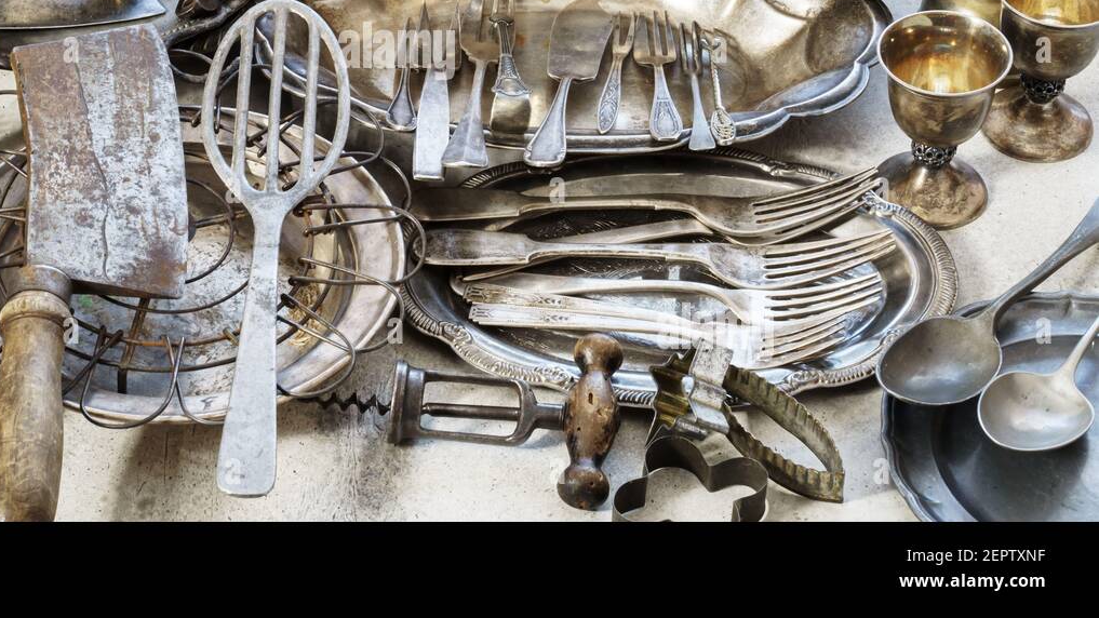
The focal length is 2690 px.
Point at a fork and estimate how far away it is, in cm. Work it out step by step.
Pixel: (699, 206)
Edge pixels: (412, 206), (875, 189)
Size in pixels = sqrt((875 - 412)^2 + (206 - 189)^2) = 463 px
Real size: about 21.3 cm
Depth = focal length * real size / size in pixels = 2690 * 21.3 / 463 = 123.8 cm
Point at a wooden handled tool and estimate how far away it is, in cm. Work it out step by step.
Pixel: (82, 234)
Edge pixels: (11, 518), (133, 28)
Size in pixels = sqrt((133 - 11)^2 + (518 - 28)^2) = 505 px
Real size: about 21.3 cm
Depth = focal length * real size / size in pixels = 2690 * 21.3 / 505 = 113.5 cm
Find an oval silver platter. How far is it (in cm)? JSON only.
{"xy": [751, 24], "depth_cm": 133.5}
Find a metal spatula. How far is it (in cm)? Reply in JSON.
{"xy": [265, 222], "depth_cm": 115.5}
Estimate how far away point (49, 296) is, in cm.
108.8
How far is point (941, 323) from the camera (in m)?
1.162
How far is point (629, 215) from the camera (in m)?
1.245
